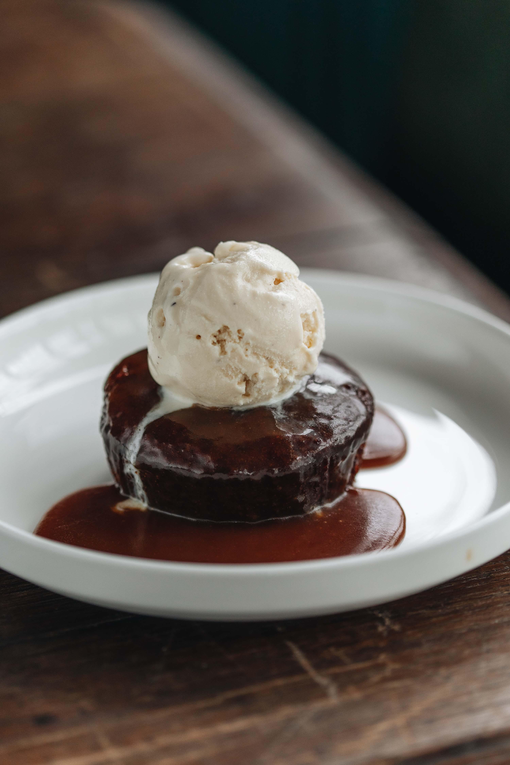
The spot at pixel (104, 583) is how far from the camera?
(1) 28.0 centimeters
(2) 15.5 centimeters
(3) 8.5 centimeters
(1) 28.0 centimeters
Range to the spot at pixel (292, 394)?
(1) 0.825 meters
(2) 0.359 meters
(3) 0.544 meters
(2) 0.359 meters
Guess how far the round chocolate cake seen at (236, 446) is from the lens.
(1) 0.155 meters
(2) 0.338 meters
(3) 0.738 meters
(2) 0.338 meters
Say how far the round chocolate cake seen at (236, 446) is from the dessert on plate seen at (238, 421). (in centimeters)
1.1 centimeters.
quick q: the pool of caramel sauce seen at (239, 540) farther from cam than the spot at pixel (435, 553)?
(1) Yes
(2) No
(1) Yes
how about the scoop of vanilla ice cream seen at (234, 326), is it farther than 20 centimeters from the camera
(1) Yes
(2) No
(1) Yes
